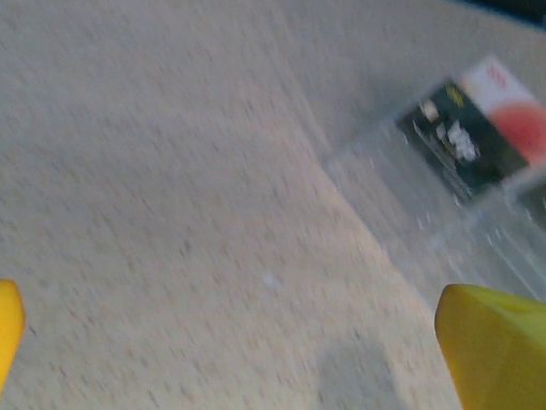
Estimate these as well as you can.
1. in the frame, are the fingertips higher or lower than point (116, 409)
higher
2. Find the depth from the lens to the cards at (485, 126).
~314 millimetres
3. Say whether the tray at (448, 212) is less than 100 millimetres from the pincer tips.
no
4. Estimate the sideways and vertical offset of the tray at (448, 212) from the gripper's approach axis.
right: 177 millimetres / down: 122 millimetres
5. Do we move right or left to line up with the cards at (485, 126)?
right
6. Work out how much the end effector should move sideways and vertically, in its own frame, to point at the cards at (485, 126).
right: 193 millimetres / down: 52 millimetres
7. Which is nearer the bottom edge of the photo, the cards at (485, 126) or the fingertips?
the fingertips
